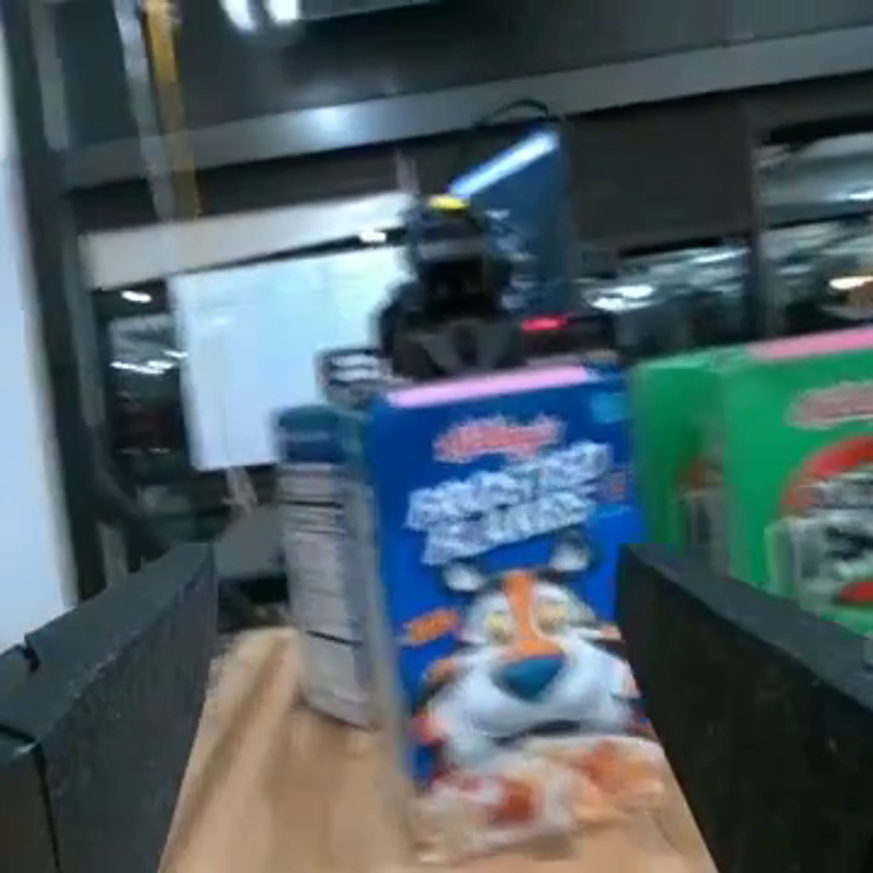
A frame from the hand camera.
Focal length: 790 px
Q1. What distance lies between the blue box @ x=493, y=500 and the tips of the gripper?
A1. 9.5 cm in a straight line.

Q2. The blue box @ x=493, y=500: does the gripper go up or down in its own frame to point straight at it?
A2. You'd move down.

